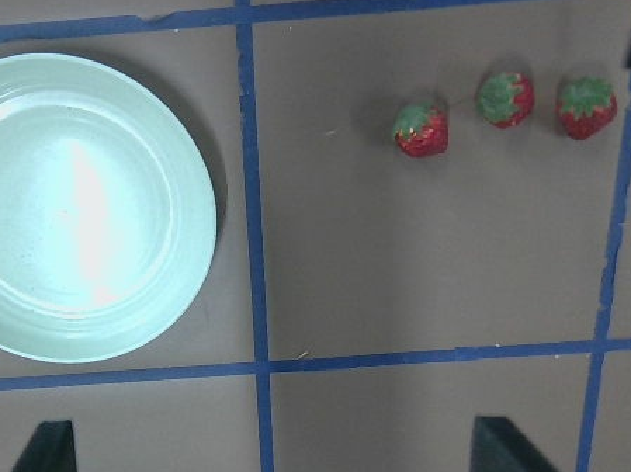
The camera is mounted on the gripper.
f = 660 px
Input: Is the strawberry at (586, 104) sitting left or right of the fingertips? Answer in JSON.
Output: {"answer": "right"}
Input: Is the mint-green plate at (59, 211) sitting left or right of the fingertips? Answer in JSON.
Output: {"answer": "left"}
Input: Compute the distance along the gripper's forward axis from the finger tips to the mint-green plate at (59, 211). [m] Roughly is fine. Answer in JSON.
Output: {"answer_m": 0.27}
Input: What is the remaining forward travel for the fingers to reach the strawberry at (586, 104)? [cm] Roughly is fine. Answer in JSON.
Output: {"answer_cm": 25}
